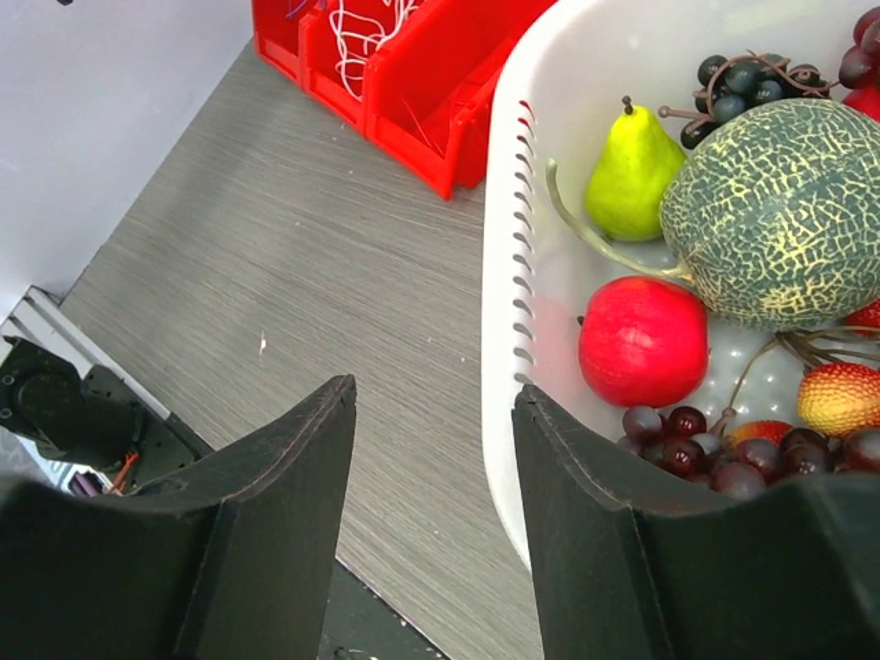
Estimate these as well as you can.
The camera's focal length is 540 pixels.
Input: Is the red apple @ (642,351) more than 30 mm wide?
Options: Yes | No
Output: Yes
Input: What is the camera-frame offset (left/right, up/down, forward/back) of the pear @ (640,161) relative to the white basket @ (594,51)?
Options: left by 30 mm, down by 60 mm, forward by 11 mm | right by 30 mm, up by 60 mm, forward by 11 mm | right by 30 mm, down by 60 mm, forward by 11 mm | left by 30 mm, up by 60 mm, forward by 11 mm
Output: right by 30 mm, down by 60 mm, forward by 11 mm
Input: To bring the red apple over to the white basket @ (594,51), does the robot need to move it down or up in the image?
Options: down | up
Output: up
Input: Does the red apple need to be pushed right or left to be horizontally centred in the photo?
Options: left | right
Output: left
